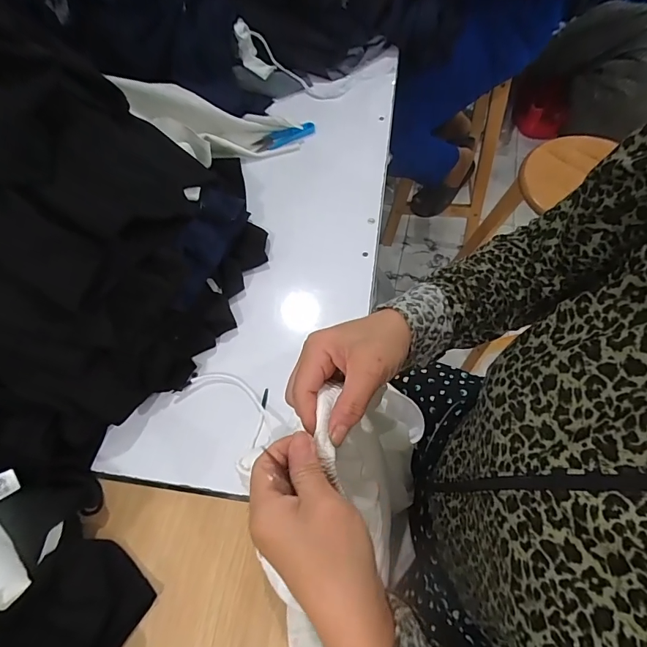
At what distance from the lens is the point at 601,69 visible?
4.696ft

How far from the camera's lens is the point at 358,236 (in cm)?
77.3

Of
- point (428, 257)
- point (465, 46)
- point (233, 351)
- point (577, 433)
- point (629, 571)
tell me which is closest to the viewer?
point (629, 571)

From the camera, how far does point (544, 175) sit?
2.836 feet

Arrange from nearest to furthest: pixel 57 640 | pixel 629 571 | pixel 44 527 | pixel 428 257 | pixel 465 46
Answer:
pixel 629 571, pixel 57 640, pixel 44 527, pixel 465 46, pixel 428 257

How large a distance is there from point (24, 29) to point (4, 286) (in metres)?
0.267

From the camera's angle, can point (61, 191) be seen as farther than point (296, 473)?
Yes

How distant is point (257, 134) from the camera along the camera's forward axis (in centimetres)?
71.7

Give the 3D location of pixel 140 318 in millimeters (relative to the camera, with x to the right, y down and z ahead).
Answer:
(-207, -6, 467)

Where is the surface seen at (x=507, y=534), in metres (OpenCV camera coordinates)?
(0.117, 0.134, 0.261)

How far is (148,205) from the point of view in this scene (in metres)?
0.453

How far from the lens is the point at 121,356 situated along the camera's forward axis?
459 millimetres

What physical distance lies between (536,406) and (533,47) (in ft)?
3.674

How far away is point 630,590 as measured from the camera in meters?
0.195

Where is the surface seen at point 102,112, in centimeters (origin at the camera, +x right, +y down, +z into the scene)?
(-25.2, -24.1, 46.9)

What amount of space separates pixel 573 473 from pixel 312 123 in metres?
0.689

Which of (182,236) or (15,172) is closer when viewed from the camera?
(15,172)

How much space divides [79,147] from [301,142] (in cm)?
39.8

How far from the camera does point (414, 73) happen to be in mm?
950

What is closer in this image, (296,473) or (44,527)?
(296,473)

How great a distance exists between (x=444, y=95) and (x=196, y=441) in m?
1.004

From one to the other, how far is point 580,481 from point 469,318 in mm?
157

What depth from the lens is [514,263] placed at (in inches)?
14.46
